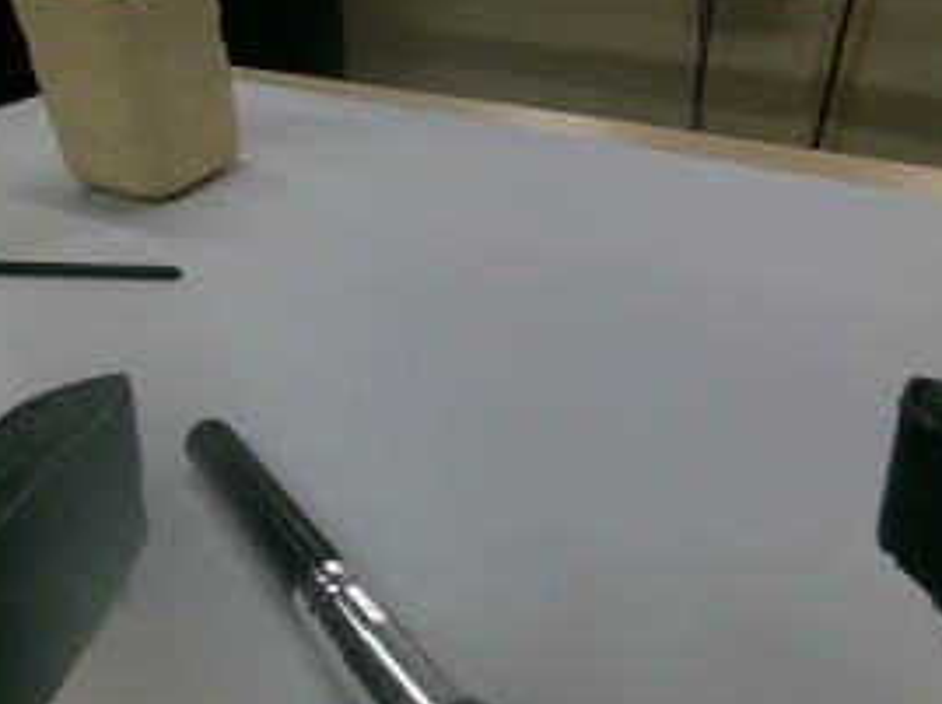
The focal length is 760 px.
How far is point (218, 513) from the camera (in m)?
0.227
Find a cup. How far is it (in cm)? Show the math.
Pixel: (117, 22)
Edges: (44, 97), (226, 63)
Apparent span = sqrt((226 - 44)^2 + (97 - 63)^2) = 185 px
Real span ≈ 9.7 cm
Distance = focal length * real span / apparent span = 760 * 9.7 / 185 = 39.8 cm
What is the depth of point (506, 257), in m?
0.352
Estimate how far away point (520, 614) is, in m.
0.193
